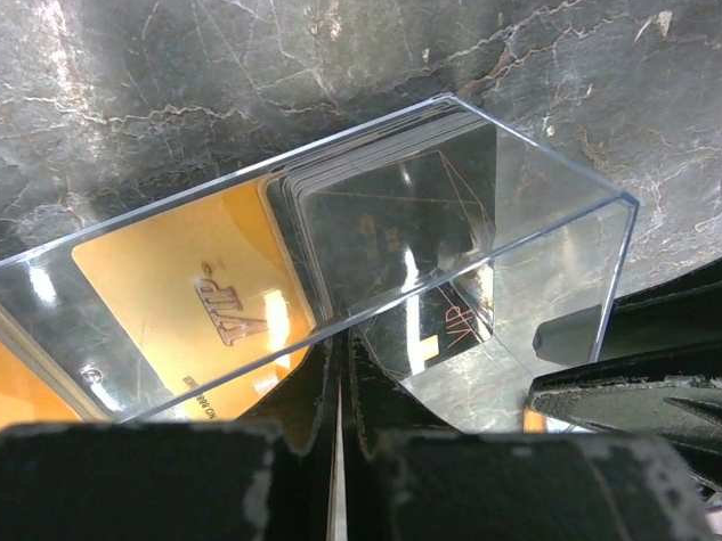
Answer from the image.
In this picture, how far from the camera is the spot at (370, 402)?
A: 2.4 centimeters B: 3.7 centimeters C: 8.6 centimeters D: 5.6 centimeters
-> C: 8.6 centimeters
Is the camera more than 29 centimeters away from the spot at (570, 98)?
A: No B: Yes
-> A: No
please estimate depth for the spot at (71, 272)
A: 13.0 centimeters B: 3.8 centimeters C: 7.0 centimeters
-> A: 13.0 centimeters
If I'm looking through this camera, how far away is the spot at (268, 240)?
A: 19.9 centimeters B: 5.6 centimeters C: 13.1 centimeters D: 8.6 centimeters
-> C: 13.1 centimeters
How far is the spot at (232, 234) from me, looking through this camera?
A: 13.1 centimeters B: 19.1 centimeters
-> A: 13.1 centimeters
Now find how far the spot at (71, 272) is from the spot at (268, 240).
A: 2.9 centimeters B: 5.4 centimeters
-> B: 5.4 centimeters
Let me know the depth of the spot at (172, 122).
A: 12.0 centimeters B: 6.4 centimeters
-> A: 12.0 centimeters
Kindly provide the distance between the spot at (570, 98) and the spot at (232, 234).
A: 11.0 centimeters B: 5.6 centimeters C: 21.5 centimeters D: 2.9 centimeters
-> A: 11.0 centimeters
